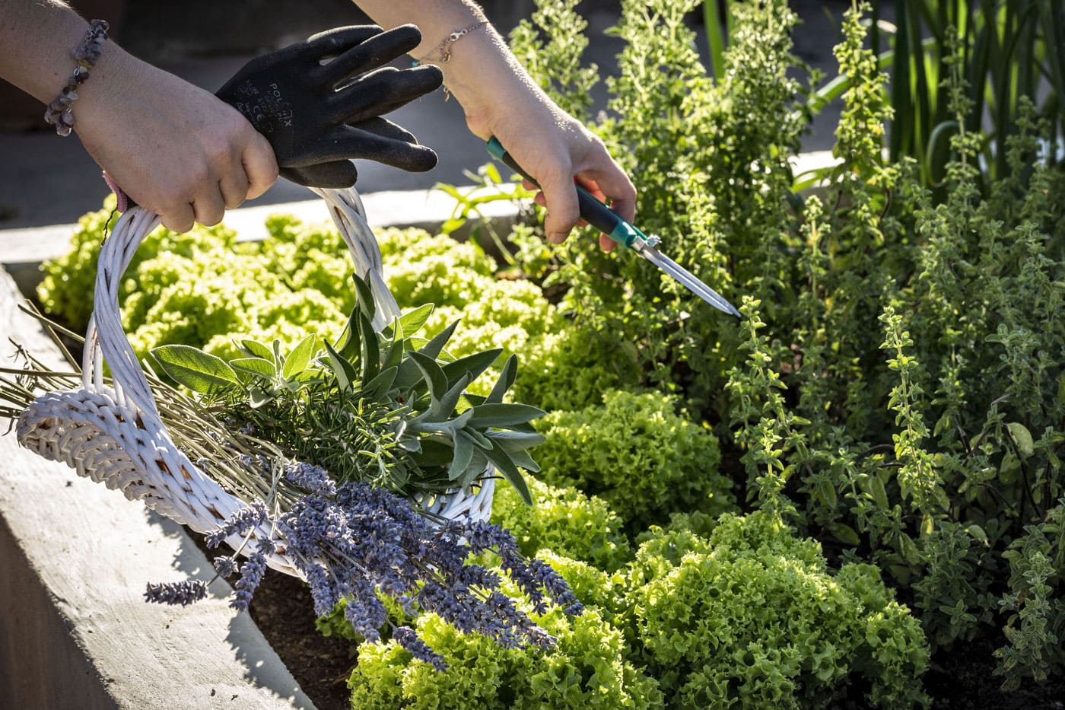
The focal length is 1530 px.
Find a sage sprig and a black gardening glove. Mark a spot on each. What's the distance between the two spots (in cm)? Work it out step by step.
Sage sprig: at (372, 404), depth: about 92.7 cm
Black gardening glove: at (335, 103), depth: about 86.6 cm
Offset across the image: about 17.3 cm
Depth offset = 92.7 - 86.6 = 6.1 cm
Distance = sqrt(offset across the image^2 + depth offset^2) = sqrt(17.3^2 + 6.1^2) = 18.3 cm
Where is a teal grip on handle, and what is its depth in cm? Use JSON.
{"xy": [583, 204], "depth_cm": 102.3}
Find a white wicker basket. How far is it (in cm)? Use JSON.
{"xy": [132, 412], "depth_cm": 83.1}
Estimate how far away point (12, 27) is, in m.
0.813
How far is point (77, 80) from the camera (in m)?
0.822
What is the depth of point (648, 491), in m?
1.143
